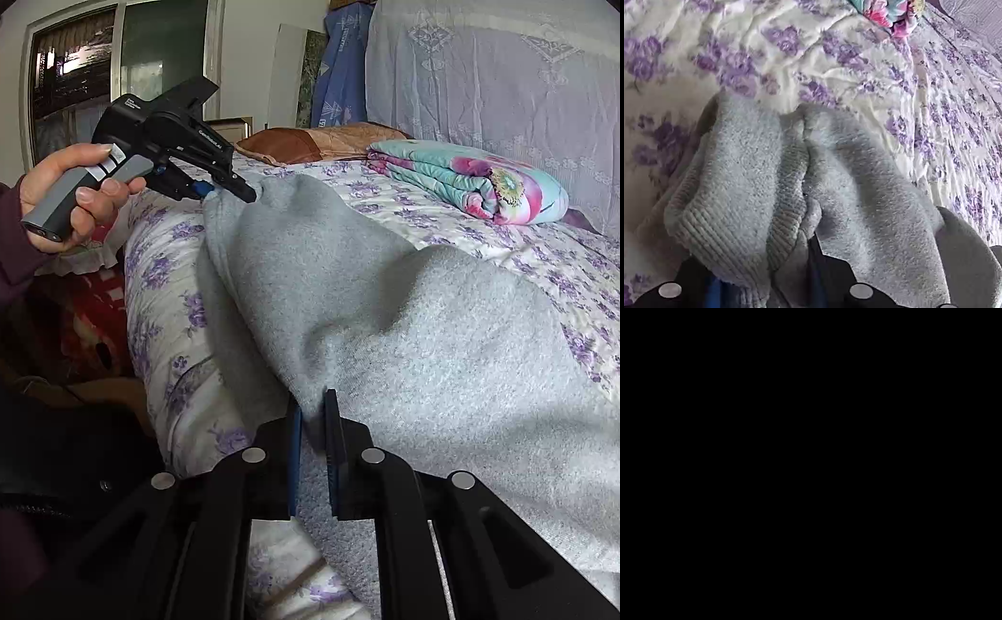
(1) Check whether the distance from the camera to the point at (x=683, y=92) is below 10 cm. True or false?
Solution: false
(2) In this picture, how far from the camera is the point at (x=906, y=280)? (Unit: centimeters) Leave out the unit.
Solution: 12.3
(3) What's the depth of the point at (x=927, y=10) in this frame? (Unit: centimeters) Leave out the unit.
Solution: 72.4
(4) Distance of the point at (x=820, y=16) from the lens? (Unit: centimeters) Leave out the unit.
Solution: 35.2
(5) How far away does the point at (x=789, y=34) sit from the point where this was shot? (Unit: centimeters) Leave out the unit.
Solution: 29.4
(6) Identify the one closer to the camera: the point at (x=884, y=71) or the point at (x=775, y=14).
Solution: point at (x=775, y=14)
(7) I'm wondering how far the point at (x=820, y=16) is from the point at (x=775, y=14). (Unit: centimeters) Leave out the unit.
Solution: 7.7
